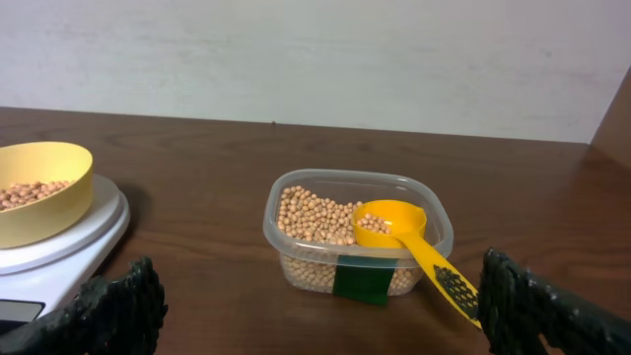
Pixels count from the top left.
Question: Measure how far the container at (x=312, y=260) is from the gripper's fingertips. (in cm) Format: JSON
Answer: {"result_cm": 15.0}

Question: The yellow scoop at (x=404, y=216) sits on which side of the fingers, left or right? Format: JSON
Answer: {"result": "right"}

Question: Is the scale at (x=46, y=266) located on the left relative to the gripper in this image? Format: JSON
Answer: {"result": true}

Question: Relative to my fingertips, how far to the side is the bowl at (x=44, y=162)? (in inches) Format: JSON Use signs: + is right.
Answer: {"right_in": -10.6}

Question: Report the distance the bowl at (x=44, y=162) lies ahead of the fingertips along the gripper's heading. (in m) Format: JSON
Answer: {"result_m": 0.221}

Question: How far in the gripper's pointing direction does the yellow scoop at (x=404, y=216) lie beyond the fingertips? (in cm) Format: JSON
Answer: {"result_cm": 18.4}

